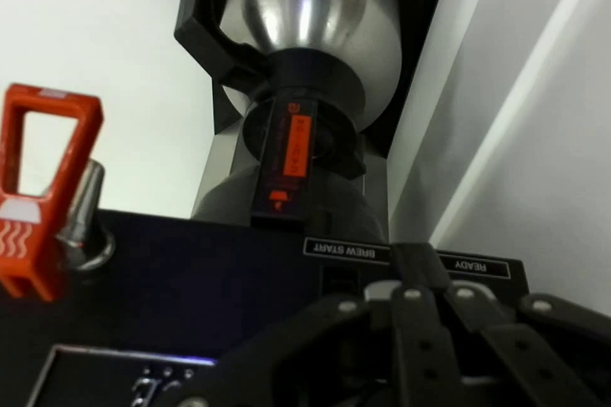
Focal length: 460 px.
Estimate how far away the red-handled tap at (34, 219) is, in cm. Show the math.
True size ~ 6.7 cm
Endpoints: (21, 297), (56, 90)
Size in the image = sqrt((56 - 21)**2 + (297 - 90)**2) = 210 px
Depth = focal length * true size / size in the image = 460 * 6.7 / 210 = 14.7 cm
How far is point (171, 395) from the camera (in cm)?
8.9
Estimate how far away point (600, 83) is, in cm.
27.2
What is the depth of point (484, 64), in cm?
42.5
